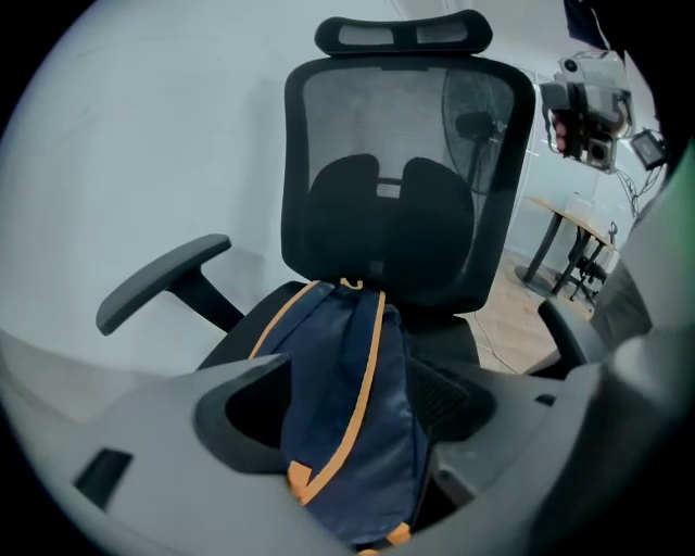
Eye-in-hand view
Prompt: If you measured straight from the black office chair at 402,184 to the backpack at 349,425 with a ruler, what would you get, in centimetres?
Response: 35.1cm

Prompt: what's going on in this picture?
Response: a gripper is reaching toward a navy backpack with orange trim on a black mesh office chair, with another device and a table off to the right.

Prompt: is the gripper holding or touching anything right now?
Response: its jaws are open around the dark blue bag, but it's not clear if they're actually touching it.

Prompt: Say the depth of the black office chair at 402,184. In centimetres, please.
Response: 25.5cm

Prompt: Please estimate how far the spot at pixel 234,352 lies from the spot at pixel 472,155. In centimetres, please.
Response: 54.1cm

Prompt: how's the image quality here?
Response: fisheye view with dark corners, a bit soft

